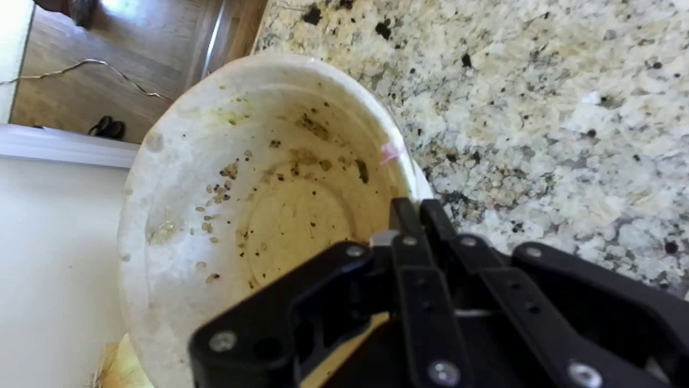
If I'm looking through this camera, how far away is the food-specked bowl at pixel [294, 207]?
25.1 centimeters
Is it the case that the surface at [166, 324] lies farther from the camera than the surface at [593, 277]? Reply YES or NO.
YES
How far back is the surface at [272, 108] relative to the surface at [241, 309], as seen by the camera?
12.9 centimeters
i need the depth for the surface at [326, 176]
24.0 centimeters
